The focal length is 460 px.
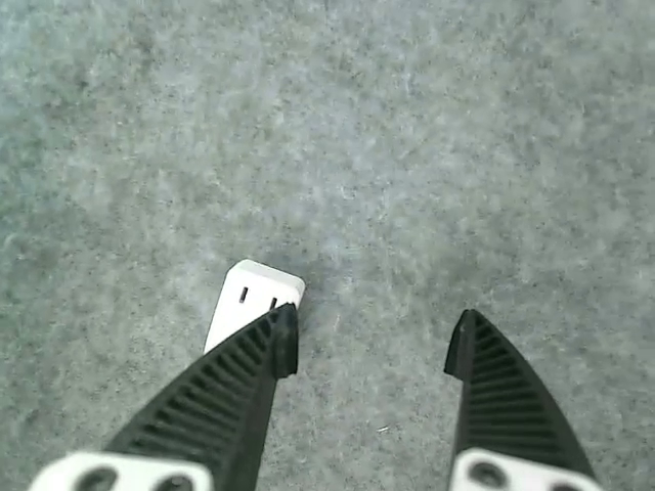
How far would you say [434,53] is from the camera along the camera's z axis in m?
0.209

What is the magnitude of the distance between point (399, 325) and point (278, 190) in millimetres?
81

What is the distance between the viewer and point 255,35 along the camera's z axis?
0.210 m

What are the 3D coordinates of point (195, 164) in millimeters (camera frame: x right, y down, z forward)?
(-64, -37, 207)

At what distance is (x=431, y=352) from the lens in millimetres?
204

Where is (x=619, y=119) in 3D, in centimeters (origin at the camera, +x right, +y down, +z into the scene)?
(12.6, -5.7, 20.8)

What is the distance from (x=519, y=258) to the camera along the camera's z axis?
0.205m

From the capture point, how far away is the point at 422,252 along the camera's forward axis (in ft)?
0.674

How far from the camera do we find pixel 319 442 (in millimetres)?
203

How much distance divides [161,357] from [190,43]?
0.141m

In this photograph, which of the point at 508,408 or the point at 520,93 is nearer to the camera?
the point at 508,408

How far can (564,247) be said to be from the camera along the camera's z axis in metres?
0.205

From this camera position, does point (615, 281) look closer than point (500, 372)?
No

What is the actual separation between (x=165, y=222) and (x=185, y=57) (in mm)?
75

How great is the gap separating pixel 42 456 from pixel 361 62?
0.225 meters

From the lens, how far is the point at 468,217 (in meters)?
0.206

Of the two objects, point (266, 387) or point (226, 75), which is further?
point (226, 75)
